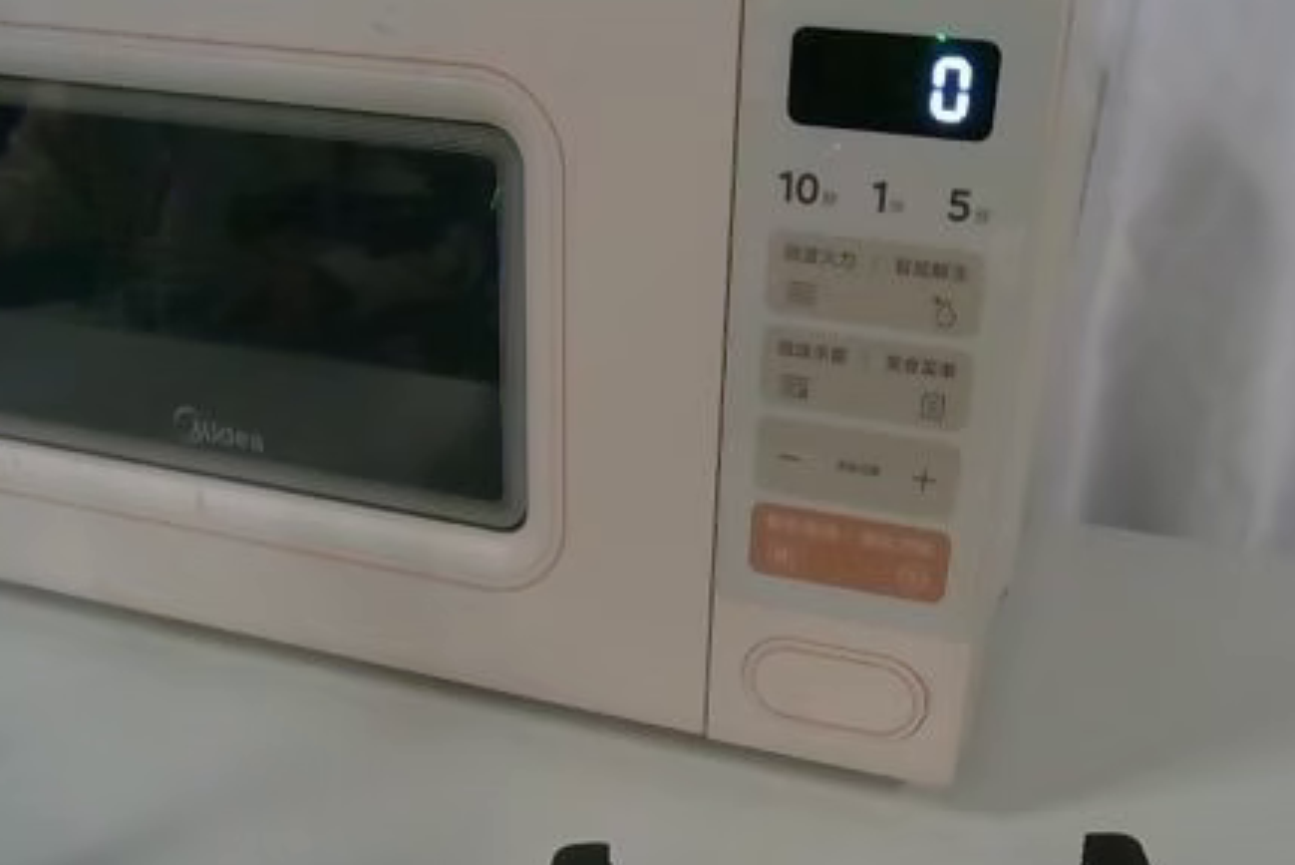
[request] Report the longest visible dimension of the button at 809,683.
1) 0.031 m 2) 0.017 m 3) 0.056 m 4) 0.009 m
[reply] 3)
